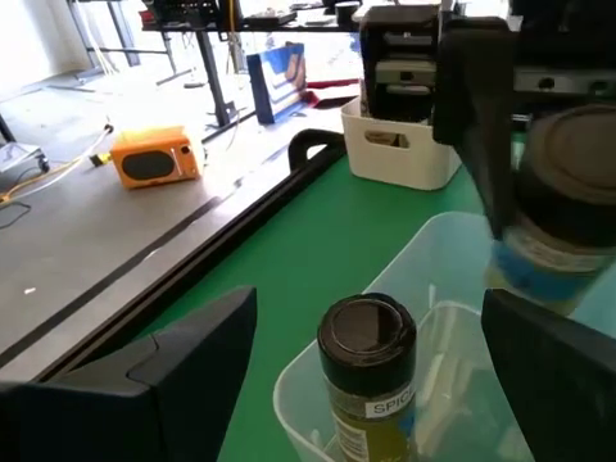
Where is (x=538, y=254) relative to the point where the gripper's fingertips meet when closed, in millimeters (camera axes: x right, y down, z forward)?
(66, -12, 35)

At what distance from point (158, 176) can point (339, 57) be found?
1846 millimetres

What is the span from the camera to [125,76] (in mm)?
4492

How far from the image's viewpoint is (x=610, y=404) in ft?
0.197

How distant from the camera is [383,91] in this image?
0.676 feet

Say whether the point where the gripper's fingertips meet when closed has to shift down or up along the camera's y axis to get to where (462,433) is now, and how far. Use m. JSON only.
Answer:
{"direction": "down", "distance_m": 0.101}

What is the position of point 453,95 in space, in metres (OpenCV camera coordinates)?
(0.063, -0.059, 0.177)

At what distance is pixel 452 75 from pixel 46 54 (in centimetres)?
533.9

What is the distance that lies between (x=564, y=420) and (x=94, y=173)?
303.5cm

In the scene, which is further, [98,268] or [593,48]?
[98,268]

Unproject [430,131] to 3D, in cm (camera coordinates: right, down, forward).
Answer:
(12.8, -10.3, 42.6)

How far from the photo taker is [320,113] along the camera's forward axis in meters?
3.171

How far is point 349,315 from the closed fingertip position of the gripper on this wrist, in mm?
81

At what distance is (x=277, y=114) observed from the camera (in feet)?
10.325

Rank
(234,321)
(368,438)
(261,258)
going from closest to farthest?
(234,321) < (368,438) < (261,258)

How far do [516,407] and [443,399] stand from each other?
192mm

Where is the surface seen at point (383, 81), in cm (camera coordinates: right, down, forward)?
(3.7, -7.3, 20.0)

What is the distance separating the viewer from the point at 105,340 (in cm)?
32.6

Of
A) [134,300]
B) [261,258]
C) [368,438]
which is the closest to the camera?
[368,438]

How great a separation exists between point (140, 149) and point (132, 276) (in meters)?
0.919

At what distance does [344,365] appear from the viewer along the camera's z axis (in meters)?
0.173

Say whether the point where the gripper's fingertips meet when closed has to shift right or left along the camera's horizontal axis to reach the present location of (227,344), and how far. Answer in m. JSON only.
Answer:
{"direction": "left", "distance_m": 0.033}

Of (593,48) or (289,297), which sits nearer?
(593,48)

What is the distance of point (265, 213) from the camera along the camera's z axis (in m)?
0.459

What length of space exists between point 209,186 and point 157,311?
2.092 meters

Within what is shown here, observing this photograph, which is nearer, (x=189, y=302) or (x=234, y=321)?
(x=234, y=321)

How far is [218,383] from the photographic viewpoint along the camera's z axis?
82 millimetres
